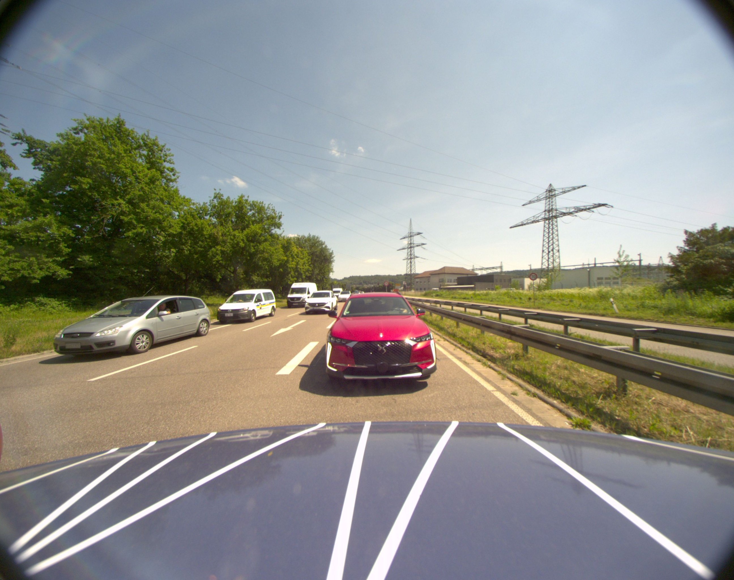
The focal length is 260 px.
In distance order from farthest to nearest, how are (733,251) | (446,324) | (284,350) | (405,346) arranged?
(733,251)
(446,324)
(284,350)
(405,346)

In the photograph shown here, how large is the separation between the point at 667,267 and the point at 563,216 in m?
35.7

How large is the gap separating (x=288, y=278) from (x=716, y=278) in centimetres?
3882

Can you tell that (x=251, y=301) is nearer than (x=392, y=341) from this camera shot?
No

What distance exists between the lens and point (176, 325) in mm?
8314

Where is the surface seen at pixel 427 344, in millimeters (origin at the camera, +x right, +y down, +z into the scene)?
(928, 811, 4055)

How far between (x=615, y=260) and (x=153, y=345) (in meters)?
37.4

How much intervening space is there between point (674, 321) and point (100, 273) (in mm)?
35593

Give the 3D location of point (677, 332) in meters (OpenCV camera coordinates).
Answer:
(12.86, 1.65, 10.73)

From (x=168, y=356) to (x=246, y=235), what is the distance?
55.5ft

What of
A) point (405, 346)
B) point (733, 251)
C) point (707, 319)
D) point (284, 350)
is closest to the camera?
point (405, 346)

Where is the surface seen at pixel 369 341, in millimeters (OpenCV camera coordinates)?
(11, 744, 3914)

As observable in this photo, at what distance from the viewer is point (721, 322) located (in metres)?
11.9

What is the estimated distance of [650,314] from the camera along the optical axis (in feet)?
49.4

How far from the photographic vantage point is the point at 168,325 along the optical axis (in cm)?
802

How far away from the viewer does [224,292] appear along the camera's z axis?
39.7 m

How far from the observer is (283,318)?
16185 mm

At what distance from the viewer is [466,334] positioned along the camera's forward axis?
8497mm

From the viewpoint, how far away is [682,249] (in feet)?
74.2

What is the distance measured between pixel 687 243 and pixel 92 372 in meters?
38.1

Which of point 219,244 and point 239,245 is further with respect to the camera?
point 239,245

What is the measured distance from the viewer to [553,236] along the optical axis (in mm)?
53259

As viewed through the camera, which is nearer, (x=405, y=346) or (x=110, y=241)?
(x=405, y=346)
